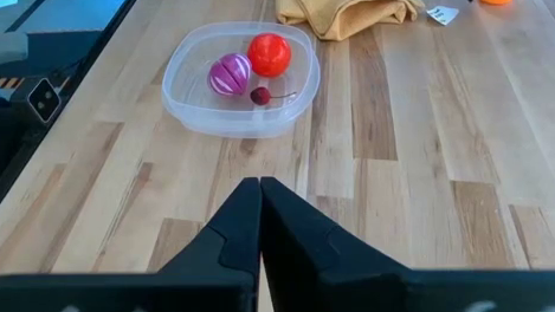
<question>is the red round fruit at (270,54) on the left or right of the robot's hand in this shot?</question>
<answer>right</answer>
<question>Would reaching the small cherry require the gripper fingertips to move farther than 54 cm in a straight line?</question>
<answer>no</answer>
